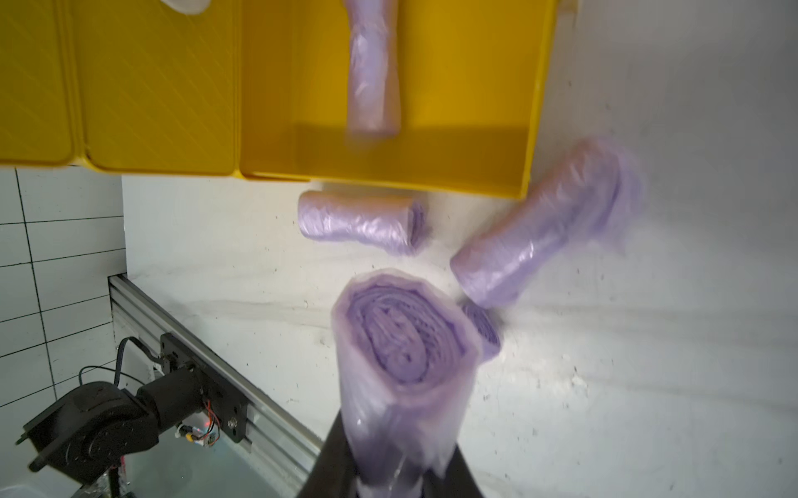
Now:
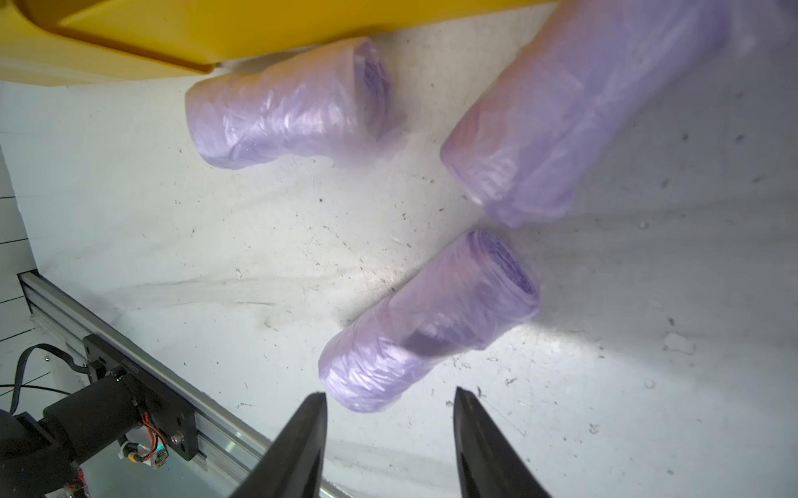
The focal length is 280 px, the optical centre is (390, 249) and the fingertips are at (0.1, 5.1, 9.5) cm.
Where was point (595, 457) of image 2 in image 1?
[536, 451]
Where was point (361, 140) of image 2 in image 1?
[406, 247]
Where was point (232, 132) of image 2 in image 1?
[328, 226]
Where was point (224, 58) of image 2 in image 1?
[319, 178]
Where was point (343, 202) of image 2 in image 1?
[387, 270]
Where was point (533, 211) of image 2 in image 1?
[495, 302]
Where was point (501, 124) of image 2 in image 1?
[480, 259]
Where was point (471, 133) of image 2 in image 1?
[465, 259]
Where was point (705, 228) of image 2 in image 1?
[589, 319]
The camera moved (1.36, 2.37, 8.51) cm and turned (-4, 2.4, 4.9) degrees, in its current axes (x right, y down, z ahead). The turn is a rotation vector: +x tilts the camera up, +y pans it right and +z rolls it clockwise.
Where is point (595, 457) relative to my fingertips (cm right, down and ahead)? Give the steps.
Same point in image 1: (536, 451)
Lens distortion: small
Corrected for the turn = (536, 451) rotated by (4, -2.4, -4.9) degrees = (530, 407)
Parallax in x = 530 - 595 = -65 px
Pixels from centre = 530 - 390 = 140 px
Depth = (focal length · move right - pixels from centre · move ahead) / parallax = (280 · 1.36 - 140 · 8.51) / (-65) = (380.8 - 1191.4) / (-65) = -810.6 / (-65) = 12.5 cm
Right of the camera ≈ 9.2 cm
Down from the camera ≈ 8.7 cm
From the fingertips = (right, down, depth) - fingertips = (9.2, 8.7, 12.5) - (0.1, 5.1, 9.5) = (9.1, 3.6, 3.0) cm
Between the fingers? no
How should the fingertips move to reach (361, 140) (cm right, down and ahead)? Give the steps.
Same point in image 1: (406, 247)
Lens distortion: small, but non-square pixels can throw off triangulation
Depth by eye ≈ 10.2 cm
Right of the camera ≈ -1.1 cm
Down from the camera ≈ -3.7 cm
From the fingertips = (right, down, depth) - fingertips = (-1.1, -3.7, 10.2) - (0.1, 5.1, 9.5) = (-1.2, -8.8, 0.7) cm
Between the fingers? no
